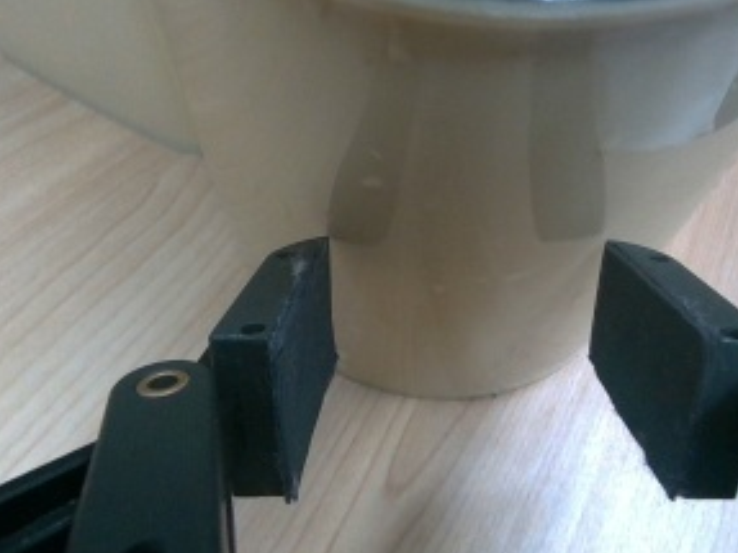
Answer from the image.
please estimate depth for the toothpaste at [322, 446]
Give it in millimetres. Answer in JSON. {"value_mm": null}
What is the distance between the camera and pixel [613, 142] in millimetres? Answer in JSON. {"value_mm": 88}
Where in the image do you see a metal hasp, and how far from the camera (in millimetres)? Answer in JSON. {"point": null, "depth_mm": null}
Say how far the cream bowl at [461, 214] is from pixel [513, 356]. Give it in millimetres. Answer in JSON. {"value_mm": 58}
